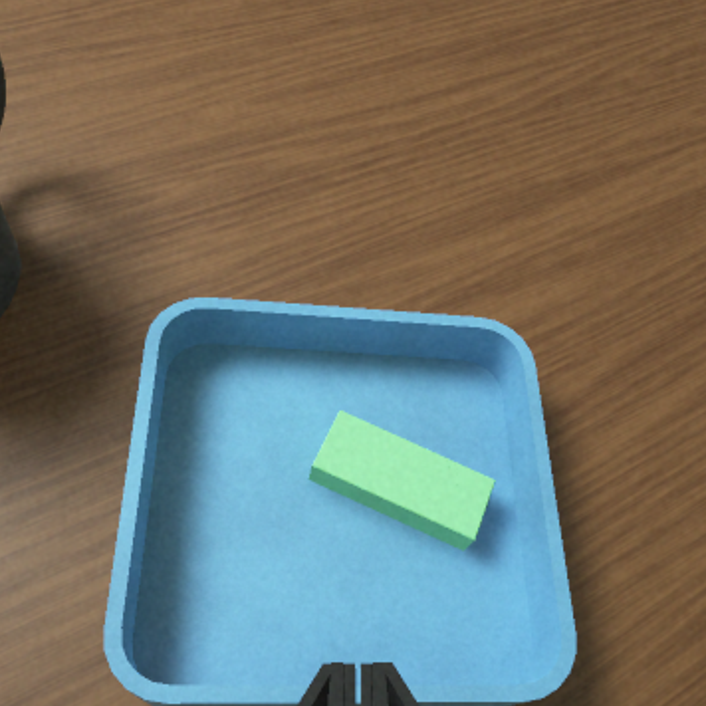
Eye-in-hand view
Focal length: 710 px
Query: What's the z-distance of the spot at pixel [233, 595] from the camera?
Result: ~23.4cm
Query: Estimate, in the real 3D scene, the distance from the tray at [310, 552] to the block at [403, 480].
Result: ~4.1cm
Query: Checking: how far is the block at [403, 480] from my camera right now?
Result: ~24.8cm
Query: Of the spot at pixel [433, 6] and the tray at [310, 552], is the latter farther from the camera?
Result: Nope
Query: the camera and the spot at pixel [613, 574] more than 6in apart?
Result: Yep
